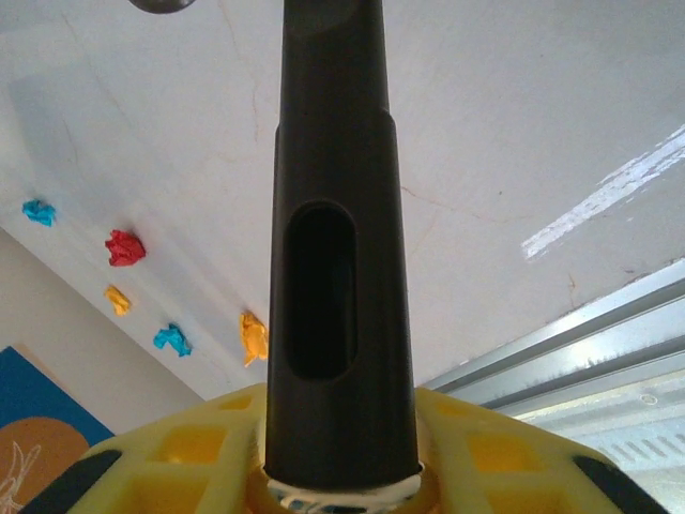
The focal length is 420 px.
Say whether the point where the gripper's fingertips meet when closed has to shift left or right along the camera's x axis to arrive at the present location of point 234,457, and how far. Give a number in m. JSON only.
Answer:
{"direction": "left", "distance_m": 0.018}

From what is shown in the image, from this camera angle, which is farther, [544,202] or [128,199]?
[128,199]

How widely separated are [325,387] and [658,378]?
252mm

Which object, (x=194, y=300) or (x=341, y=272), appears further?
(x=194, y=300)

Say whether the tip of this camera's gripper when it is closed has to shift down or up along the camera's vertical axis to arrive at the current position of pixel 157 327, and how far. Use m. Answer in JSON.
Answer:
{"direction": "down", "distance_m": 0.075}

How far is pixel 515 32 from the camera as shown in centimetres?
16.8

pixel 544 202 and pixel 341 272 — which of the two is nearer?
pixel 341 272

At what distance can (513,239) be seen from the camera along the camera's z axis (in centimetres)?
22.8

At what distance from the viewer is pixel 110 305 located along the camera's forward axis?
726 millimetres

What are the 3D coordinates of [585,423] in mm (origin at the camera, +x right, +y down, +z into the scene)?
(168, 114, 284)

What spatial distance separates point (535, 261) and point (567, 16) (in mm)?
120

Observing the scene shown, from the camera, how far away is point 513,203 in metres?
0.215

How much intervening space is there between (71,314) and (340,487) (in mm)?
913

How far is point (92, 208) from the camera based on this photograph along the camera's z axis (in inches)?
19.86

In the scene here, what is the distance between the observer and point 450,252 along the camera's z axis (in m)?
0.256

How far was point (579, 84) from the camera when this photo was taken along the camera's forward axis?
0.168m

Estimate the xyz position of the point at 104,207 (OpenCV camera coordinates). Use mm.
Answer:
(-273, -58, 483)

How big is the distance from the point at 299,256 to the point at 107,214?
0.501m

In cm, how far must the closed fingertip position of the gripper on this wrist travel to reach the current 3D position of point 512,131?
15.6

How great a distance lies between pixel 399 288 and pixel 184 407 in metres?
0.846

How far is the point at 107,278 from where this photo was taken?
2.095ft

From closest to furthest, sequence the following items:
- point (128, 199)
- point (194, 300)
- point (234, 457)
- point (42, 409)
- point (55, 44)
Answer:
1. point (234, 457)
2. point (55, 44)
3. point (128, 199)
4. point (194, 300)
5. point (42, 409)

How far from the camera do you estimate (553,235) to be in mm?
214

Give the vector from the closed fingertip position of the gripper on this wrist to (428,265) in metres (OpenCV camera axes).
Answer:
(0.056, -0.029, 0.179)

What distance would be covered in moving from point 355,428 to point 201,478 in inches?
0.95

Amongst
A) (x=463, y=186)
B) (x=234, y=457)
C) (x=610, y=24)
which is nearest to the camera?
(x=234, y=457)

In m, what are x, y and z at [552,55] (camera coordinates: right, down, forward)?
(0.085, -0.081, 0.166)
